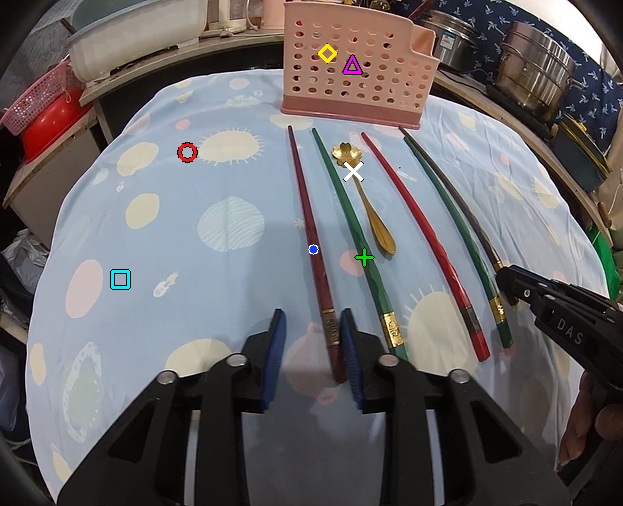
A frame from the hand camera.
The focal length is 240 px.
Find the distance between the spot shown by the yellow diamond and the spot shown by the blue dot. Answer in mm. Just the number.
217
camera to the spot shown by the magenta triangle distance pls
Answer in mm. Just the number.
201
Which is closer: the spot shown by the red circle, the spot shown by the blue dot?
spot shown by the blue dot
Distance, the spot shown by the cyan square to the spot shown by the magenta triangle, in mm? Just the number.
294
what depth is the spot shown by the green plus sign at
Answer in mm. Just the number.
151
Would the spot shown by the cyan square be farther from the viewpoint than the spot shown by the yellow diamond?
no
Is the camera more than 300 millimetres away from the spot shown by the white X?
no
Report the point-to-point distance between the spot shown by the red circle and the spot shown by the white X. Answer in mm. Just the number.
161
